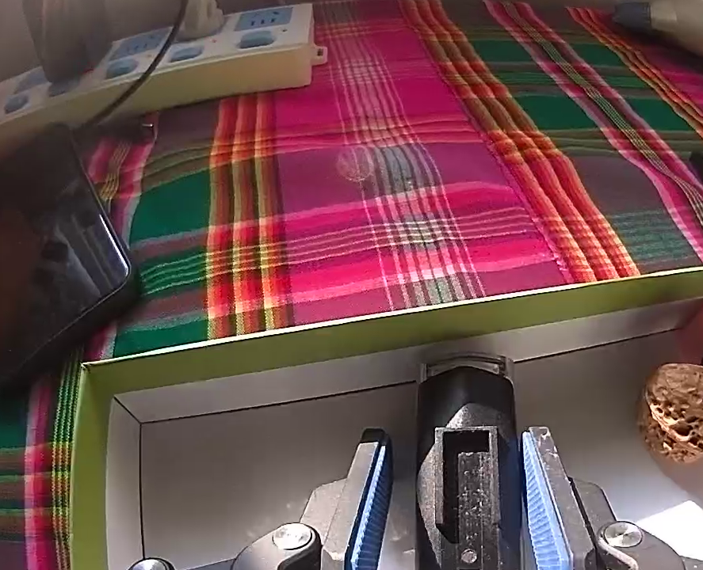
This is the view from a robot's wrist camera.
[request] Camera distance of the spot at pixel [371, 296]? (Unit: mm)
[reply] 162
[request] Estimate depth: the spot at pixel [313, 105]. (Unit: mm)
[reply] 241
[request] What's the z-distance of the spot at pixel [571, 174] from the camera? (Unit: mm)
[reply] 198
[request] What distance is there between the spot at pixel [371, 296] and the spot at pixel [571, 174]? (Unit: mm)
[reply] 111
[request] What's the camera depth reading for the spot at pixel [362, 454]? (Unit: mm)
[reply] 107
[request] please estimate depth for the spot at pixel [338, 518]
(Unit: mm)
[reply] 85
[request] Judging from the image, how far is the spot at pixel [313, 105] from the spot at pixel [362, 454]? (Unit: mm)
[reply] 188
